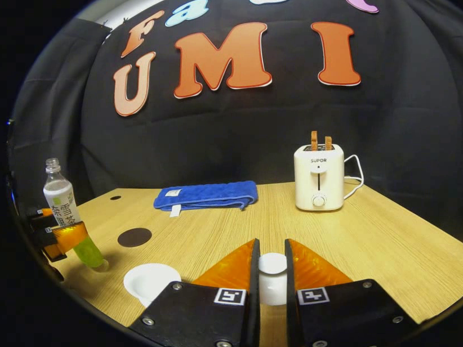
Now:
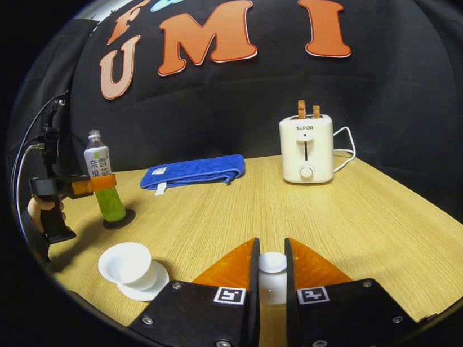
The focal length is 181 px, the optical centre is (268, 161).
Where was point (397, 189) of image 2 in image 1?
[402, 214]
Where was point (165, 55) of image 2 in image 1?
[182, 77]
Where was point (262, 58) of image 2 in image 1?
[276, 86]
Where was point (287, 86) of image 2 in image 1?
[299, 115]
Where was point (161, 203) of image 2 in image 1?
[177, 225]
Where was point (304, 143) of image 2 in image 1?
[317, 175]
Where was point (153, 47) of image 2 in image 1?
[168, 65]
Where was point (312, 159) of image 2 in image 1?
[324, 189]
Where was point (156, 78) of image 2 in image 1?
[172, 100]
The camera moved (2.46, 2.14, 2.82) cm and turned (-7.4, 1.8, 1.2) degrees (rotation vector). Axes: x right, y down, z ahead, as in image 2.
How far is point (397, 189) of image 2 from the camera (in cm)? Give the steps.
Match in image 1: (402, 214)
Lens distortion: too large to triangulate
Depth by eye ≈ 32.8 cm
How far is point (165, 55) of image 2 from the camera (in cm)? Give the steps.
Match in image 1: (182, 77)
Lens distortion: too large to triangulate
Depth by eye ≈ 51.6 cm
